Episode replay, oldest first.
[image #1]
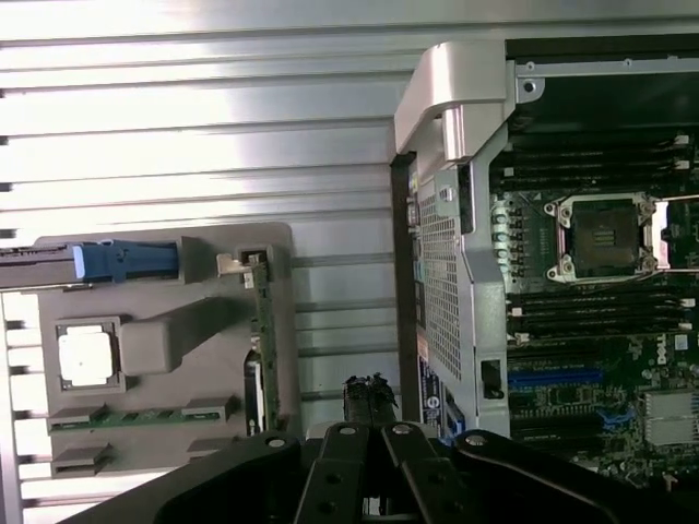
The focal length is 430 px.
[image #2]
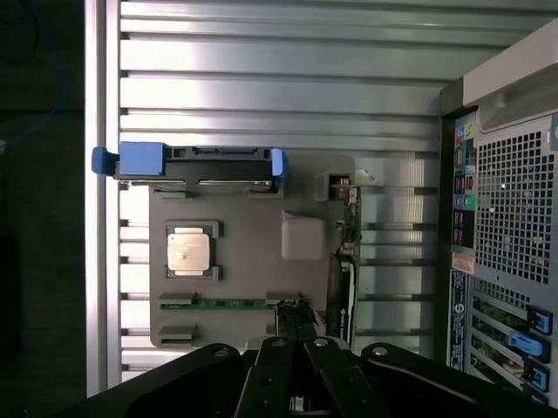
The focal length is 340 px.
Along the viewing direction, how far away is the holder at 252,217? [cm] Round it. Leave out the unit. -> 37
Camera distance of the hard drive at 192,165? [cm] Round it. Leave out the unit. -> 22
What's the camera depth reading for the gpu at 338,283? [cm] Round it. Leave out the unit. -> 30
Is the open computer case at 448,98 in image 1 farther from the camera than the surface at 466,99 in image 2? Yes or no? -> no
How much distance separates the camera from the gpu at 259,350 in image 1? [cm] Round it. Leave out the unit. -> 30
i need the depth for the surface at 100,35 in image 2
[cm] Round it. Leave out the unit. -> 36
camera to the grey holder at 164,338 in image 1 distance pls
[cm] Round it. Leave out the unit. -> 23
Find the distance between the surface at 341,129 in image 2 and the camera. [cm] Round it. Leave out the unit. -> 37
